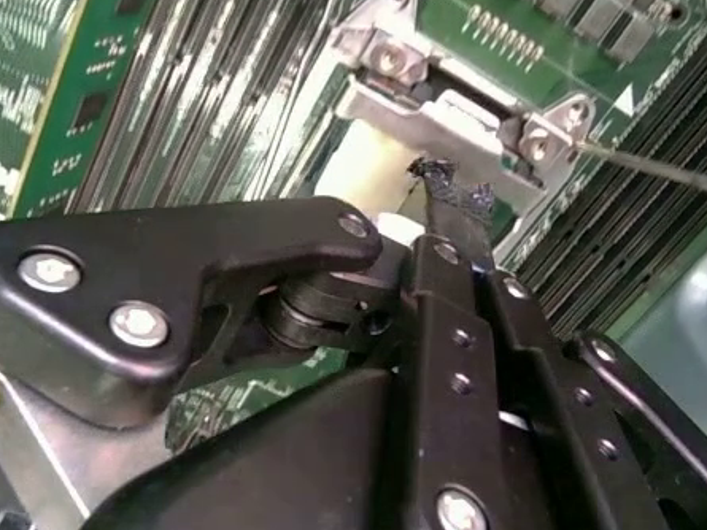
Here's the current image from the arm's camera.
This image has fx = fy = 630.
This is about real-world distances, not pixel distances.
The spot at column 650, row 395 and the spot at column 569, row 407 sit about 3.1 cm from each other.
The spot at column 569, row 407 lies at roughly 8.9 cm from the camera.
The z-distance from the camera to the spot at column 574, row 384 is 9.6 cm.
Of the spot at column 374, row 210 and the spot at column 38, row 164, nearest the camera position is the spot at column 38, row 164.
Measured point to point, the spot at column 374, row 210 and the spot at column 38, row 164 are 8.2 cm apart.
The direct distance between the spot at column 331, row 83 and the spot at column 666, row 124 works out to 8.8 cm.
